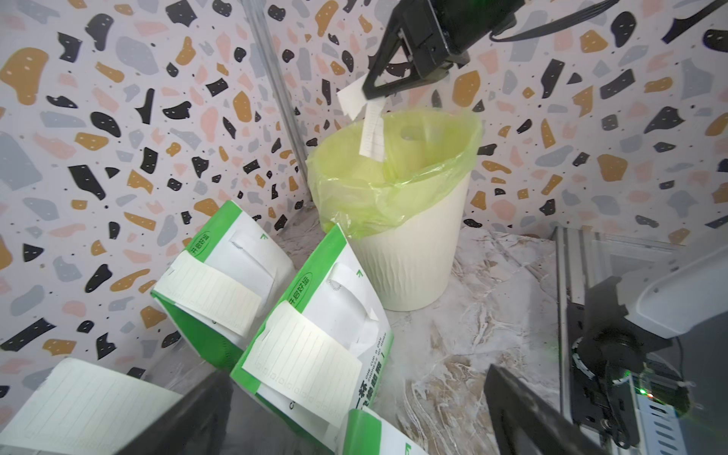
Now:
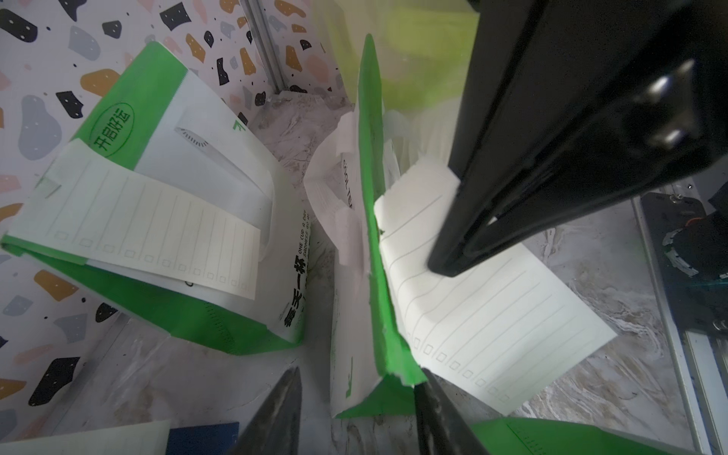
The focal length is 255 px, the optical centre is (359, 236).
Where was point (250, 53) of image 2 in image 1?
[295, 178]
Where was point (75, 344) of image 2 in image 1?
[146, 359]
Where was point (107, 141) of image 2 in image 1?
[196, 249]
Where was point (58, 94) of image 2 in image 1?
[182, 213]
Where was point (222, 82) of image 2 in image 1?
[273, 197]
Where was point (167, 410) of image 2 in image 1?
hidden
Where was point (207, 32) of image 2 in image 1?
[269, 171]
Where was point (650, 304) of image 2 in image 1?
[553, 398]
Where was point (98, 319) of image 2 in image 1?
[163, 345]
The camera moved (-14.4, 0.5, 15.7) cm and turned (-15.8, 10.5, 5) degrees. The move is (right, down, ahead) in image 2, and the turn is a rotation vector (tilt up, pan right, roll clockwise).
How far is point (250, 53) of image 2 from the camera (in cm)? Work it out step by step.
In image 1: (295, 178)
Lens distortion: small, but non-square pixels can throw off triangulation
Depth by eye ≈ 56.3 cm
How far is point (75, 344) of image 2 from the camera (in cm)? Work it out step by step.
In image 1: (146, 359)
Lens distortion: small, but non-square pixels can throw off triangulation
Depth by eye ≈ 35.5 cm
